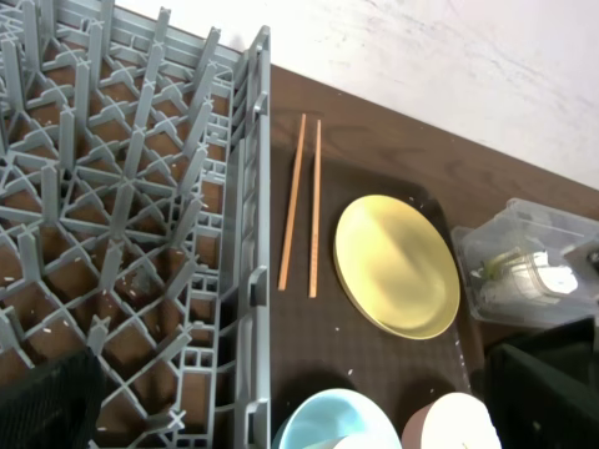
Prompt: What is the forward (approach-axis) distance from the jaw tips to the yellow plate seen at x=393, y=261? Give it in millimetres. Return JSON.
Response: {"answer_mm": 365}

Prompt: Figure out whether the yellow plate lies left or right of the hand. Return JSON.
Response: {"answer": "right"}

